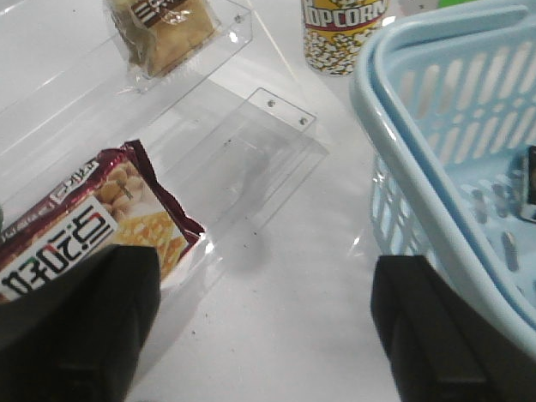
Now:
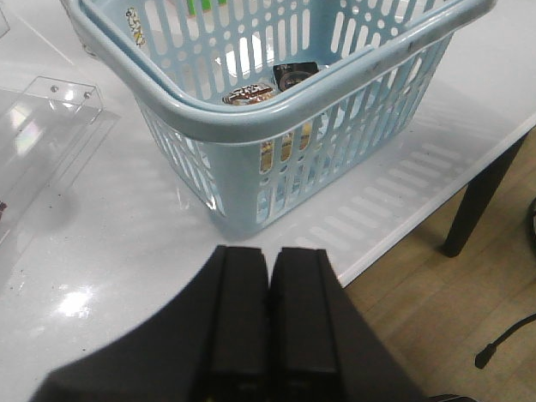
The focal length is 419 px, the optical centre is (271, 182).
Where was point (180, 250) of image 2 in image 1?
[371, 358]
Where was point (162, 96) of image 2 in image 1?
[487, 285]
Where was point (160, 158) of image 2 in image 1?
[366, 222]
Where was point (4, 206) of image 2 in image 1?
[200, 229]
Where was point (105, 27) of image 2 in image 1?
[409, 132]
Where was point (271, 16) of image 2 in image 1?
out of view
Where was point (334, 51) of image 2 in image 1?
out of view
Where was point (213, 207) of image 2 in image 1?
hidden
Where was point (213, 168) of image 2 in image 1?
hidden
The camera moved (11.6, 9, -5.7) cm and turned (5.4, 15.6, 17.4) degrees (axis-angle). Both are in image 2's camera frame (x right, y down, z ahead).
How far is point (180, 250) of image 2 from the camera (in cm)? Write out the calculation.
Match in image 1: (371, 358)
Lens distortion: small
With the camera's turn undone = (371, 358) rotated by (-5.4, -15.6, -17.4) degrees = (312, 376)
Shift in x = 312 - 180 = 132 px
Pixels from centre = 312 - 271 = 41 px
Depth = (focal length * move right - pixels from centre * move ahead) / shift = (419 * 11.6 - 41 * (-5.7)) / 132 = (4860.4 - (-233.7)) / 132 = 5094.1 / 132 = 38.6 cm
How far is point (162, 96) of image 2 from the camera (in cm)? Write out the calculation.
Match in image 1: (487, 285)
Lens distortion: small
With the camera's turn undone = (487, 285) rotated by (-5.4, -15.6, -17.4) degrees = (386, 267)
Shift in x = 386 - 162 = 224 px
Pixels from centre = 386 - 271 = 115 px
Depth = (focal length * move right - pixels from centre * move ahead) / shift = (419 * 11.6 - 115 * (-5.7)) / 224 = (4860.4 - (-655.5)) / 224 = 5515.9 / 224 = 24.6 cm
